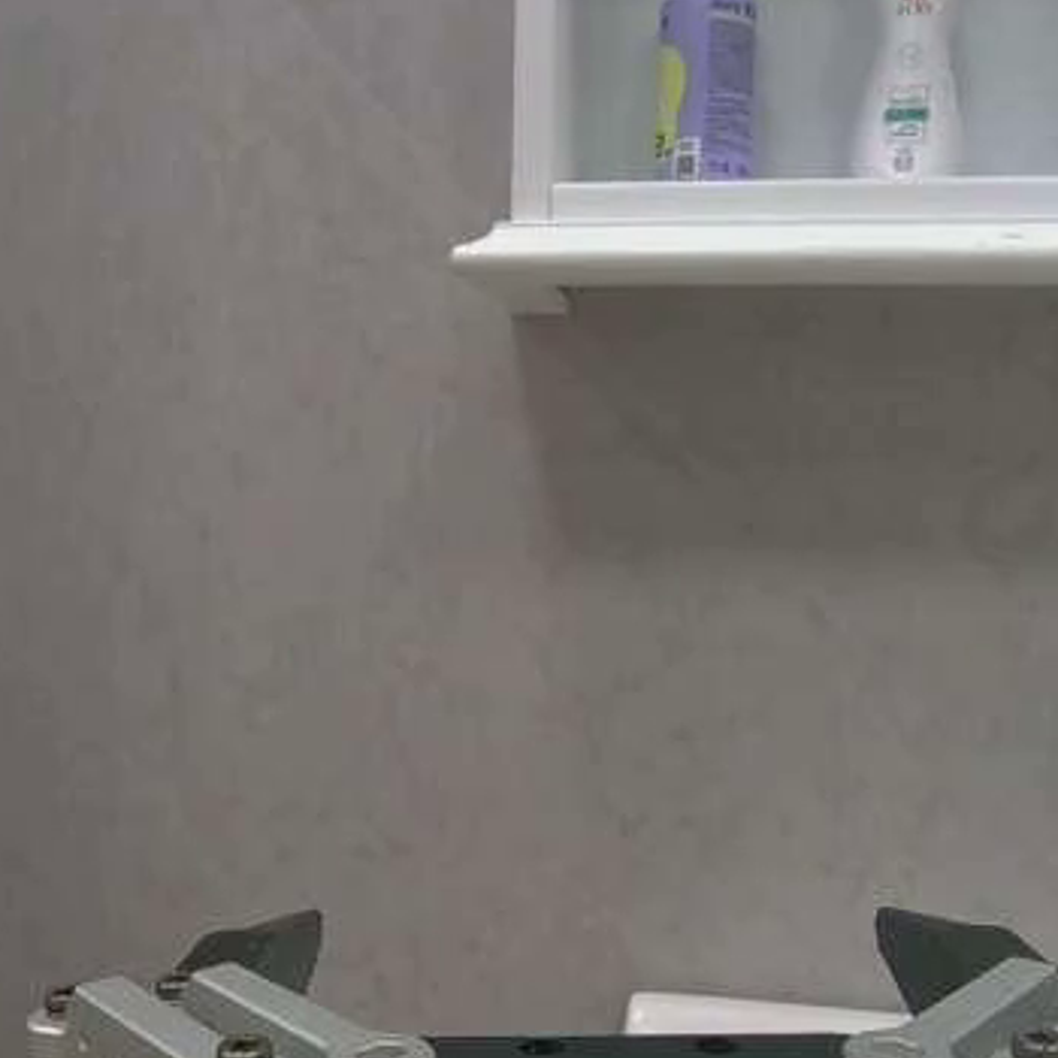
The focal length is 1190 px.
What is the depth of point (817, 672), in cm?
62.6
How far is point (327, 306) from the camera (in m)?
0.645
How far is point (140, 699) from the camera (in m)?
0.698
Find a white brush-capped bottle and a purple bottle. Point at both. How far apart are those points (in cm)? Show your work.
White brush-capped bottle: at (908, 137), depth ≈ 53.4 cm
Purple bottle: at (705, 107), depth ≈ 53.2 cm
Offset across the image ≈ 9.3 cm
Depth offset = 53.4 - 53.2 = 0.2 cm
Distance = √(offset across the image² + depth offset²) = √(9.3² + 0.2²) = 9.3 cm
